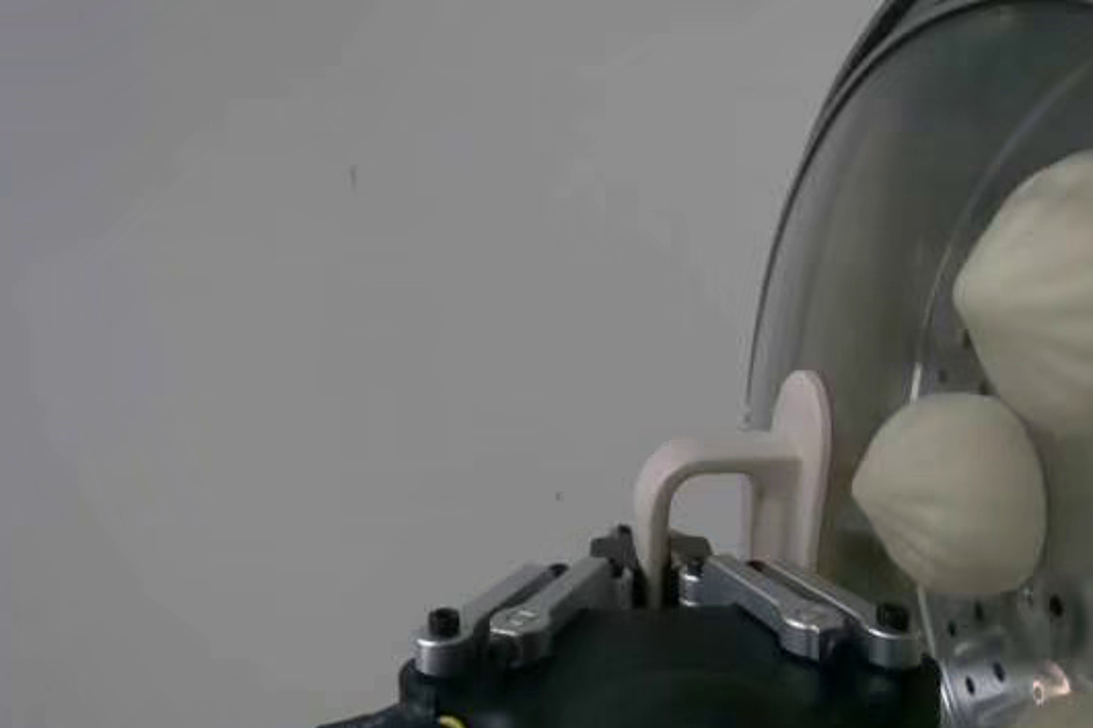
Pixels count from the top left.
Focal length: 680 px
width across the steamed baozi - 66 mm
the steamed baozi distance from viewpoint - 231 mm
